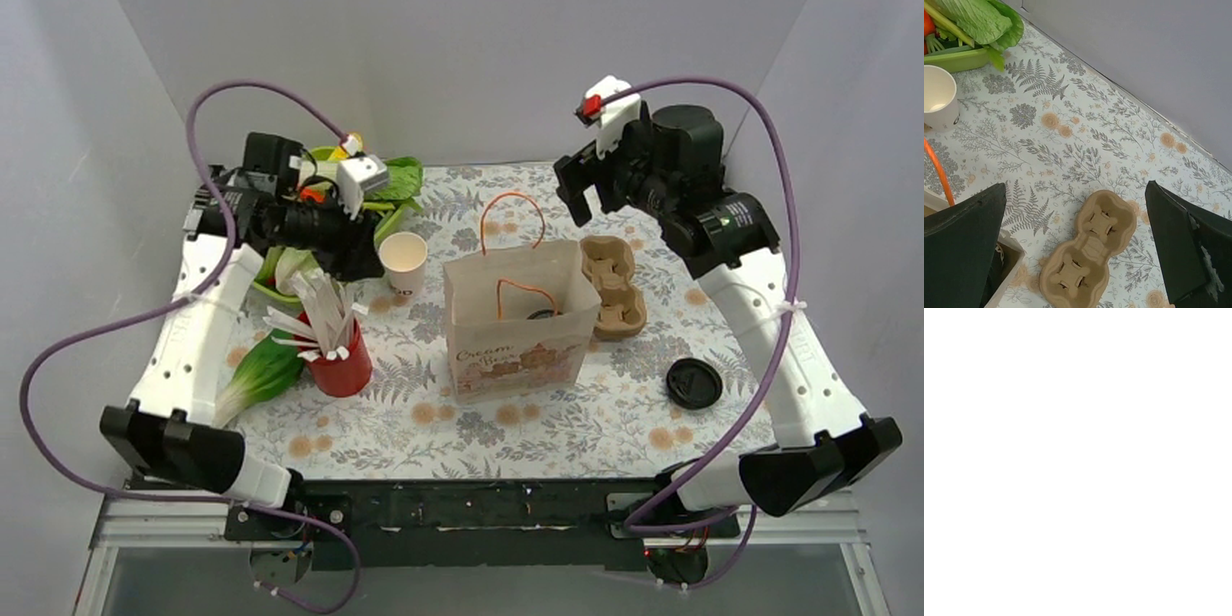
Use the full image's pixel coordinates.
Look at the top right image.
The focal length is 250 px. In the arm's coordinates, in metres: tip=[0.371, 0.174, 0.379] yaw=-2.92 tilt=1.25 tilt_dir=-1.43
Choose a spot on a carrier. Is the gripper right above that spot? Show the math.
Carrier: pixel (1093, 247)
Where the gripper would land: (1033, 233)
Gap right in the picture ≈ 0.099 m
Gap up in the picture ≈ -0.024 m
Picture right, in the arm's axes = (cos(yaw), sin(yaw)) = (cos(-2.92), sin(-2.92)) = (-0.976, -0.220)
Picture up, in the arm's axes = (-sin(yaw), cos(yaw)) = (0.220, -0.976)
Move = gap right · picture right + gap up · picture up = 0.099 · (-0.976, -0.220) + (-0.024) · (0.220, -0.976) = (-0.102, 0.002) m
New position = tip + move = (0.371, 0.174) + (-0.102, 0.002) = (0.269, 0.176) m
Distance to move = √((-0.102)² + 0.002²) = 0.102 m
Lined up (within 0.02 m)? 0.102 ≥ 0.02, so no
